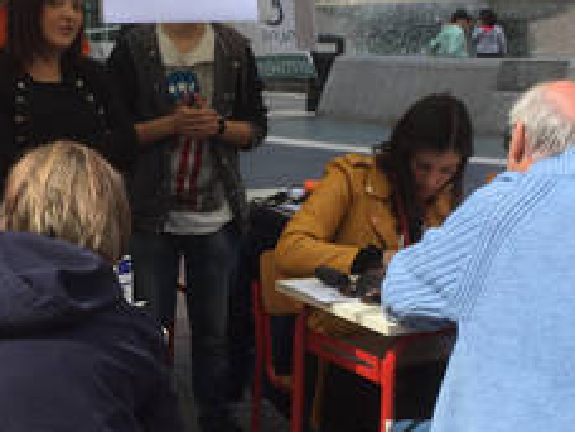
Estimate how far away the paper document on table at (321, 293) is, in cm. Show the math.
Endpoints: (275, 283), (357, 301)
Physical size ≈ 21.9 cm
Apparent size = √((357 − 275)² + (301 − 283)²) = 84 px
Focal length ≈ 1250 px
Depth = focal length × physical size ÷ apparent size = 1250 × 21.9 ÷ 84 = 325.9 cm
